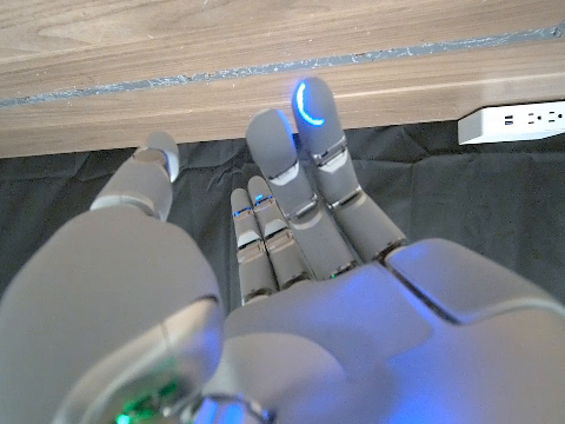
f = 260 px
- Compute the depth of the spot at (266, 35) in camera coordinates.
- 9.6 inches.
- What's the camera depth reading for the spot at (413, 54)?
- 11.7 inches.
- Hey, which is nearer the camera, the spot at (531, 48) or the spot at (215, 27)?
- The spot at (215, 27).
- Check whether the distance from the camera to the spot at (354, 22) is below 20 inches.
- Yes.
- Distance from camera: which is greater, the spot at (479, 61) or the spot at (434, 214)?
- The spot at (434, 214).
